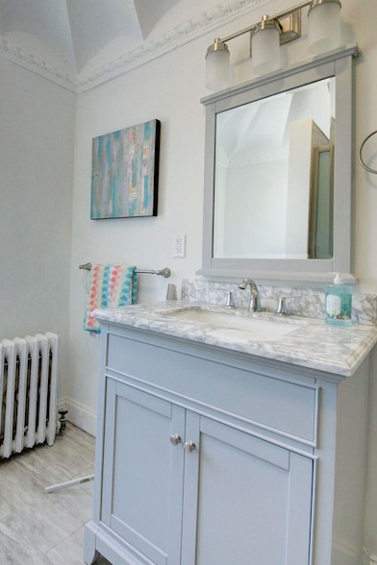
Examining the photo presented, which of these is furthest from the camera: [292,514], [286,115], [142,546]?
[286,115]

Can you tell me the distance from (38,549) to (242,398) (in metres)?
1.09

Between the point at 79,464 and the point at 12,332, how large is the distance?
0.82m

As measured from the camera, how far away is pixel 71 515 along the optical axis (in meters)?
1.58

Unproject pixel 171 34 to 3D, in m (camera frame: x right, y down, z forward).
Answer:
(-0.09, -1.30, 1.75)

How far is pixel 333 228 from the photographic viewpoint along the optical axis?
1399mm

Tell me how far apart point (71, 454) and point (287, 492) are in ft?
4.83

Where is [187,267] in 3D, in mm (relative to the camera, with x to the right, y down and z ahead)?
(-19, -84, 1802)

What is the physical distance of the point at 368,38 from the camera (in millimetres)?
1326

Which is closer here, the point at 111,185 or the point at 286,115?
the point at 286,115

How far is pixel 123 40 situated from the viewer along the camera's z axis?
6.34 ft

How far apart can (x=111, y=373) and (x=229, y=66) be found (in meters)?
1.40

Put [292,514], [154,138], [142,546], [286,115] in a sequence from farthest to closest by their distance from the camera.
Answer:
[154,138] → [286,115] → [142,546] → [292,514]

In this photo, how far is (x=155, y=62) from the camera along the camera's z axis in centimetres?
186

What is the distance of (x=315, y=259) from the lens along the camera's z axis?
1443 mm

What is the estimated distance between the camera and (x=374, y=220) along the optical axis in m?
1.35

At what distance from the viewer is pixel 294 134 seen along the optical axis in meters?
1.48

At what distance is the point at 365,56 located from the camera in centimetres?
133

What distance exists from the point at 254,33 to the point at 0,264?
173cm

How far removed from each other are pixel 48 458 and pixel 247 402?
4.87ft

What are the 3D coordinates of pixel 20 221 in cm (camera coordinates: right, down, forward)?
(-102, -37, 201)

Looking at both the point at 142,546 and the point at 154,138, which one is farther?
the point at 154,138

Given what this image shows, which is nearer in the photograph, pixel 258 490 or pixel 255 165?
pixel 258 490
